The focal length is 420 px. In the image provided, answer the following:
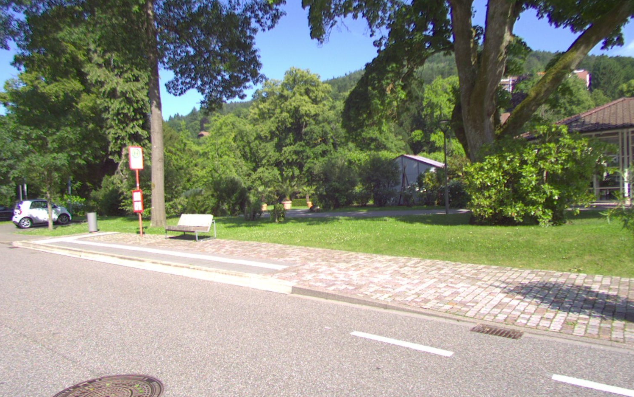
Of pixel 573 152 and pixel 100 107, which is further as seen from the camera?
pixel 100 107

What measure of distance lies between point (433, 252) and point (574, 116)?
64.3ft

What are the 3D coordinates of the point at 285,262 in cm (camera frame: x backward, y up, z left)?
(-875, -129, 66)

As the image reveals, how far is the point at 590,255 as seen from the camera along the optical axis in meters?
7.95

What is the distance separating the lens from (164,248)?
1155 centimetres

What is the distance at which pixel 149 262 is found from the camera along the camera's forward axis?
961 cm

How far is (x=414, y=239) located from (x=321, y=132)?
62281 mm

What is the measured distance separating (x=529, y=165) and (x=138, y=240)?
11.9m

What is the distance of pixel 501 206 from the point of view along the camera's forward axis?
11721 mm

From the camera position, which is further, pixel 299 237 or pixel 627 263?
pixel 299 237

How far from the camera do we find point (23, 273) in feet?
30.6

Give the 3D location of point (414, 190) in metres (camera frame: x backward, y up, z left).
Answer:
(-26.07, 0.45, -5.91)

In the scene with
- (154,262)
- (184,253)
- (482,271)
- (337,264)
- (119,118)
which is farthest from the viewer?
(119,118)

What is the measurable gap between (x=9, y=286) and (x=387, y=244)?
26.2ft

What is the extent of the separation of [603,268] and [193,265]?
7.65 m

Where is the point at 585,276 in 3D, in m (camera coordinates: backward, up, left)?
(-6.84, -1.18, -4.19)

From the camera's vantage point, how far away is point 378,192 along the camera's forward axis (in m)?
28.4

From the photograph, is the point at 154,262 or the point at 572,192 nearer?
the point at 154,262

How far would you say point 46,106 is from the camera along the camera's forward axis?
20.8m

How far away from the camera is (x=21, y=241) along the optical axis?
16185 millimetres

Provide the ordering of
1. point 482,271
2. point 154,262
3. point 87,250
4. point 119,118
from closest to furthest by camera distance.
1. point 482,271
2. point 154,262
3. point 87,250
4. point 119,118

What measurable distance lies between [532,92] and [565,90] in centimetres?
88

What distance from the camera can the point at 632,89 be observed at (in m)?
61.8
